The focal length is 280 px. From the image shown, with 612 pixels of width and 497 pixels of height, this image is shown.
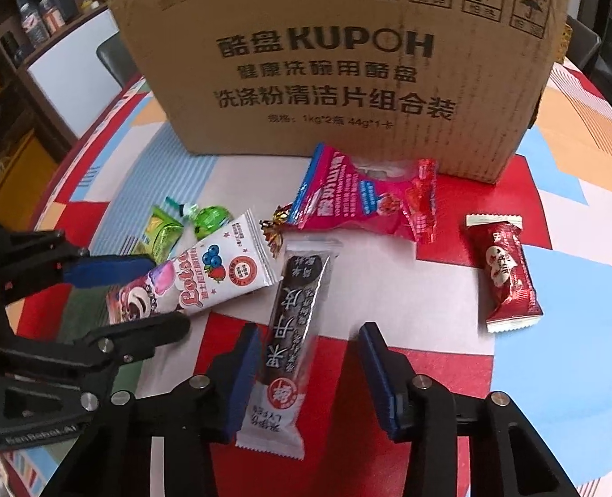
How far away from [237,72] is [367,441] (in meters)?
0.192

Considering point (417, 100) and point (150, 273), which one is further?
point (150, 273)

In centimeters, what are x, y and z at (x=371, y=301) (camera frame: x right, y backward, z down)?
(3.2, -13.0, 2.6)

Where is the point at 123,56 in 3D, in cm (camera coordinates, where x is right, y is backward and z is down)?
(-51.5, -50.7, -54.6)

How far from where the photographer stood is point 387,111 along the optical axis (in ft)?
0.413

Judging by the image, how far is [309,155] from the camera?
0.175 m

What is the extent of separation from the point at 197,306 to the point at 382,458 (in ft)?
0.374

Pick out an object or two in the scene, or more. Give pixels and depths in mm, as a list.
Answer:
- black-wrapped bar [297,318]: 116 mm
- magenta pack [360,197]: 130 mm
- red candy [507,269]: 106 mm

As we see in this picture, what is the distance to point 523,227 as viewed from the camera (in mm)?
132

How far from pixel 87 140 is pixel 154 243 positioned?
0.994 feet

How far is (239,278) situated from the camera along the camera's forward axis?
12.2cm

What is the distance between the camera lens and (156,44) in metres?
0.106

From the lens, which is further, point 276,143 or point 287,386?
point 276,143

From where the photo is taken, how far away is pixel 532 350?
0.329ft

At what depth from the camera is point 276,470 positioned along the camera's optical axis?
0.097 m

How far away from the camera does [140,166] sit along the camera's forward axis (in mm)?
217

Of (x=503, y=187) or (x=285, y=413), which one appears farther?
(x=503, y=187)
